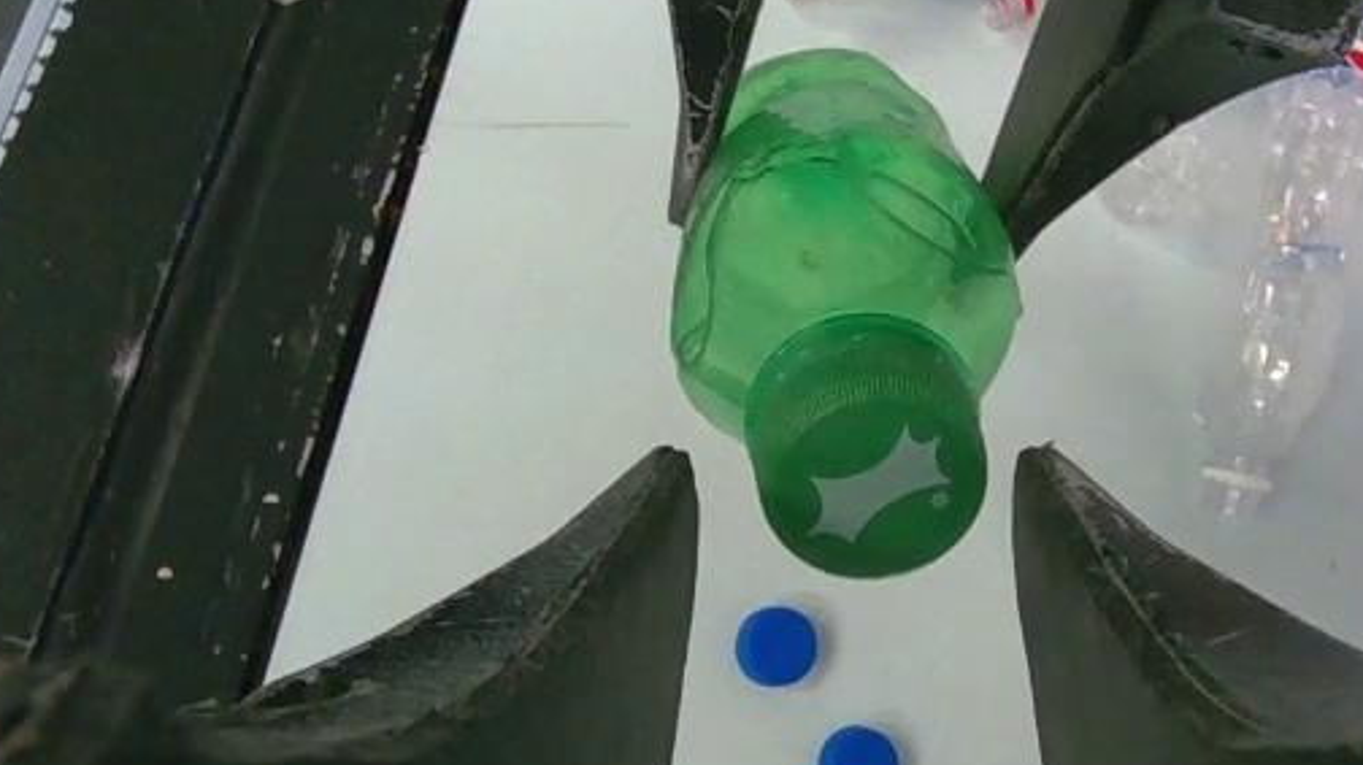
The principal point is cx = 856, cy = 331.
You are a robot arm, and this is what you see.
Report x, y, z in centimeters for the green bottle, relative to the camera, with axes x right, y up, z backward.
[-0.2, 0.5, -17.3]
